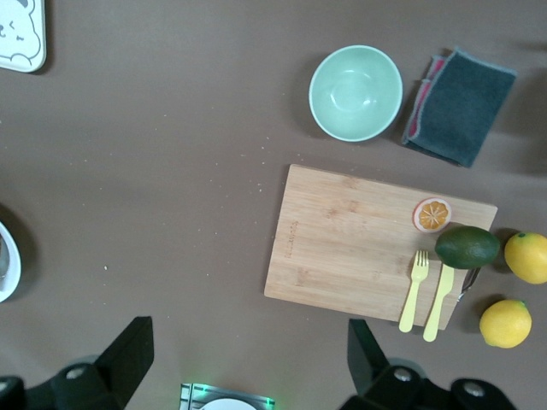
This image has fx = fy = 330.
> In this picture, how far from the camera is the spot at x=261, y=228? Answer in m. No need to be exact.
approximately 0.56 m
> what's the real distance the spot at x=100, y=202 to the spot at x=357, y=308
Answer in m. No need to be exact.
approximately 0.48 m
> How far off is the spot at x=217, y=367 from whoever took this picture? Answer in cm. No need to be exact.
approximately 66 cm
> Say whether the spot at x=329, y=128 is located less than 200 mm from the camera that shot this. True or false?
false
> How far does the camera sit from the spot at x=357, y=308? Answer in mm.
approximately 579 mm
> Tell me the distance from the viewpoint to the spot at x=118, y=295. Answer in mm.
approximately 618 mm
